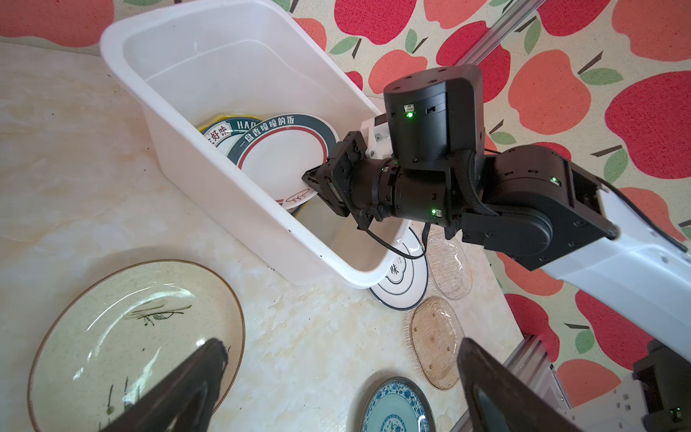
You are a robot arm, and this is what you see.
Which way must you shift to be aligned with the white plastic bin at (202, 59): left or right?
Left
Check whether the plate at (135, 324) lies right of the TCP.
No
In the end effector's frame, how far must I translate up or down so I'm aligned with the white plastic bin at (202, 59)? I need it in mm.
Up 111 mm
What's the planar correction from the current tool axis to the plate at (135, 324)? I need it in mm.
Left 228 mm / down 142 mm
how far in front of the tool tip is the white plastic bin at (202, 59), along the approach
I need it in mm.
About 292 mm
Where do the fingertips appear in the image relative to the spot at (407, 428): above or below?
Above
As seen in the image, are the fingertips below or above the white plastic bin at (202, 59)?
Below
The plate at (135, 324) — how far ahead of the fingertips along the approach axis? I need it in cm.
About 13.1 cm
